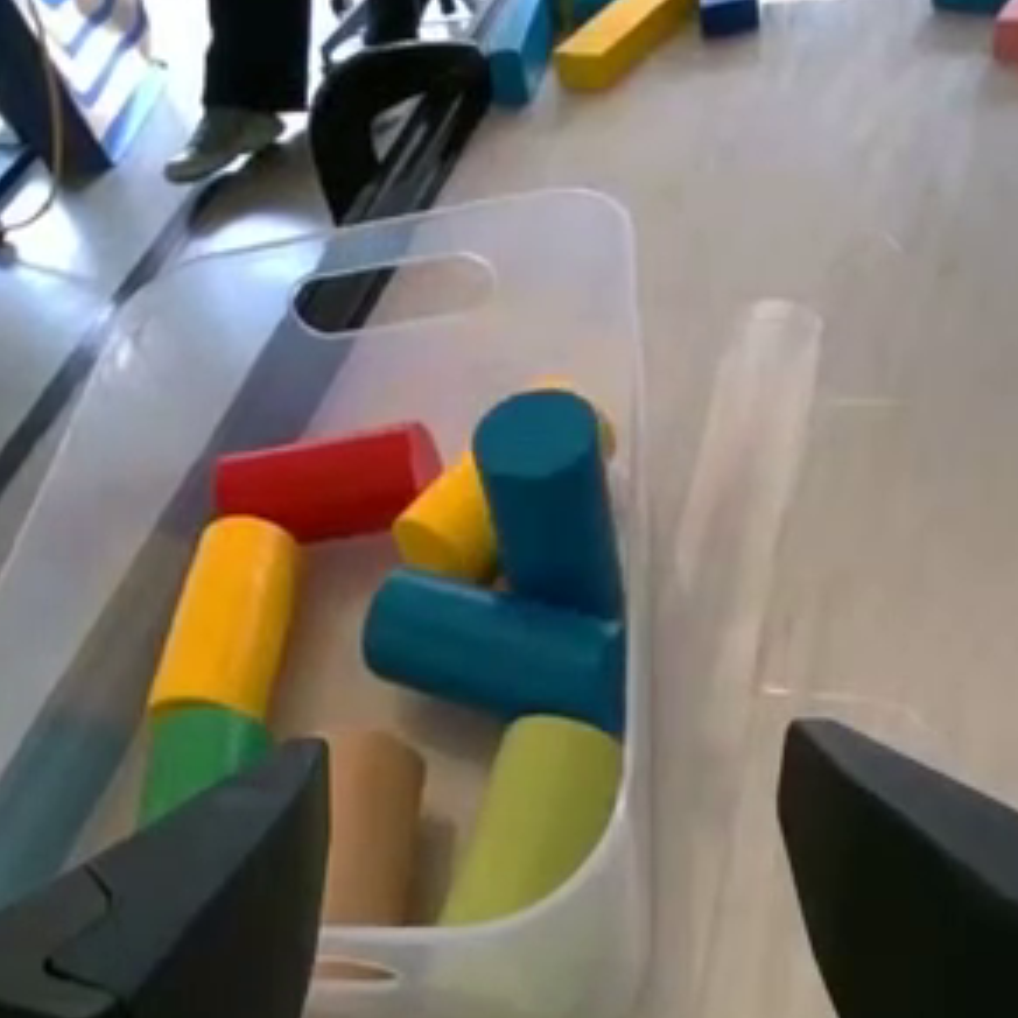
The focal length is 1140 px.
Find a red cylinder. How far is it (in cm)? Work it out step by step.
Position in the image: (330, 488)
Edges: (319, 442), (336, 535)
Apparent span = sqrt((336 - 319)^2 + (535 - 442)^2) = 95 px
Physical span: about 2.7 cm
Distance from the camera = focal length * physical span / apparent span = 1140 * 2.7 / 95 = 32.4 cm
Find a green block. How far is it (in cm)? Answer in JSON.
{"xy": [208, 739], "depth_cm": 27.2}
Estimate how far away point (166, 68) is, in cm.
287.9
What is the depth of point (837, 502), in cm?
30.3
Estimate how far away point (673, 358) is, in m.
0.36
